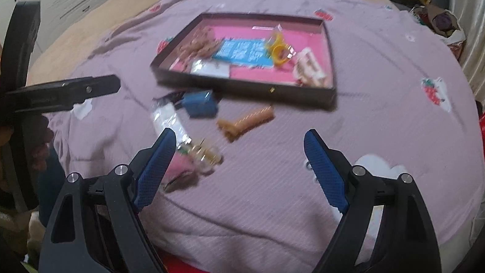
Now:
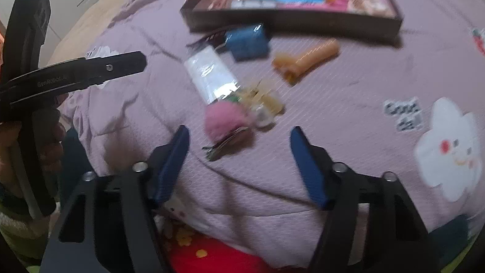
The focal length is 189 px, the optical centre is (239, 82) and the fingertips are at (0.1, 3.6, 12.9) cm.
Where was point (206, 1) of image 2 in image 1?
[172, 56]
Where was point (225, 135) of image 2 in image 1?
[176, 176]
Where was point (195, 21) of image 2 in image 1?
[161, 75]
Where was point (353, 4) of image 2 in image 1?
[297, 70]
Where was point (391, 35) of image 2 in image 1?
[325, 100]
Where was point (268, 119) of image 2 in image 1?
[208, 167]
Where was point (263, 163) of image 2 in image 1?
[203, 198]
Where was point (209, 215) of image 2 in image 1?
[165, 233]
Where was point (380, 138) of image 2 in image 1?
[297, 188]
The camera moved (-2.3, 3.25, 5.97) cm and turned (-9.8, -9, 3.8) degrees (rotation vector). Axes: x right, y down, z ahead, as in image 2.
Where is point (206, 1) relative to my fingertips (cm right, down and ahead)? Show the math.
In image 1: (172, 56)
Lens distortion: too large to triangulate
Depth by eye ≈ 31.3 cm
Right of the camera ≈ -6.1 cm
Down from the camera ≈ -14.4 cm
From the fingertips = (right, down, depth) - fingertips = (-6.1, -14.4, 31.3) - (0.1, 3.6, 12.9) = (-6.2, -18.0, 18.4) cm
Between the fingers? no
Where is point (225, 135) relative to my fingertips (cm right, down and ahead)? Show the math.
In image 1: (176, 176)
Lens distortion: too large to triangulate
Depth by eye ≈ 14.4 cm
Right of the camera = (x - centre x) * depth / focal length = (225 - 239) * 14.4 / 189 = -1.1 cm
Down from the camera = (y - centre y) * depth / focal length = (135 - 82) * 14.4 / 189 = 4.0 cm
From the fingertips = (right, down, depth) - fingertips = (-1.1, 4.0, 14.4) - (0.1, 3.6, 12.9) = (-1.2, 0.4, 1.5) cm
Between the fingers? maybe
